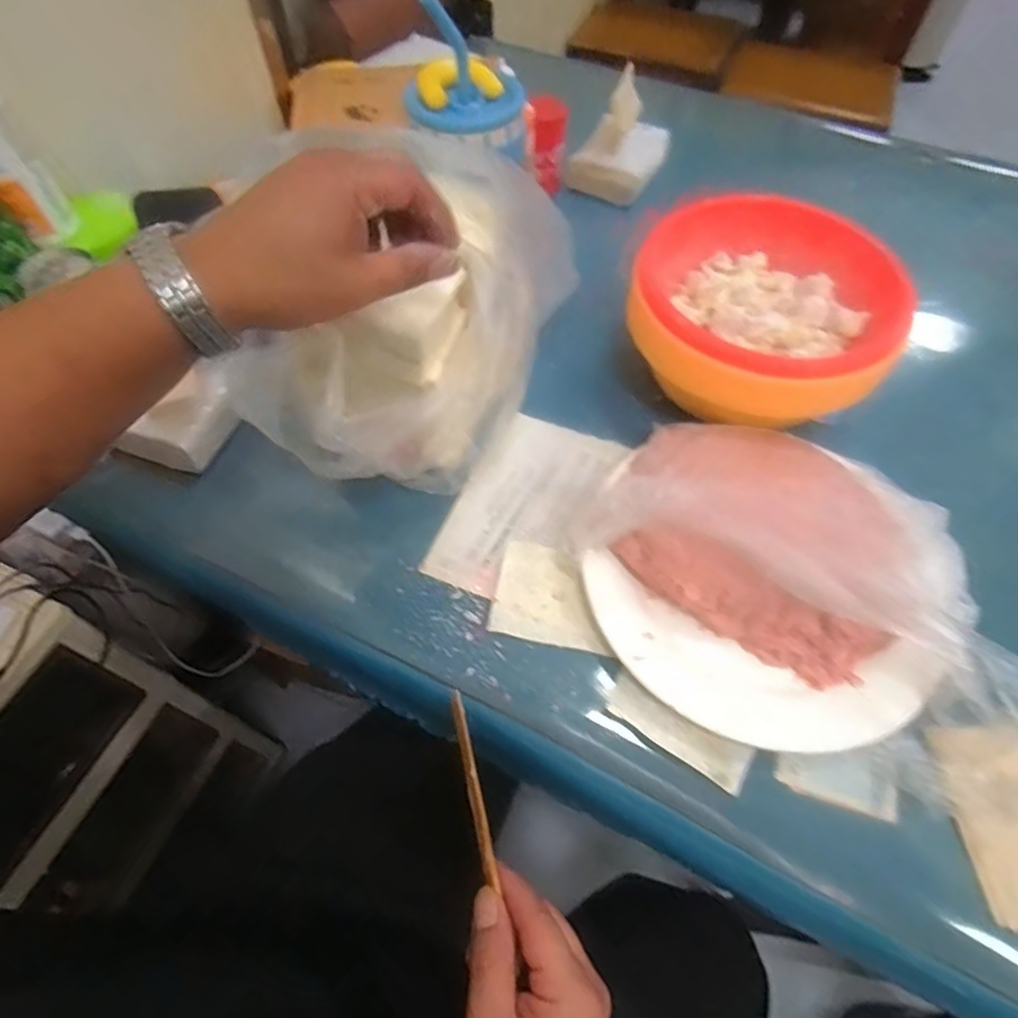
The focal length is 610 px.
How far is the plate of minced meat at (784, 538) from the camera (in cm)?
41.8
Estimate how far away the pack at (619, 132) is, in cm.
69.5
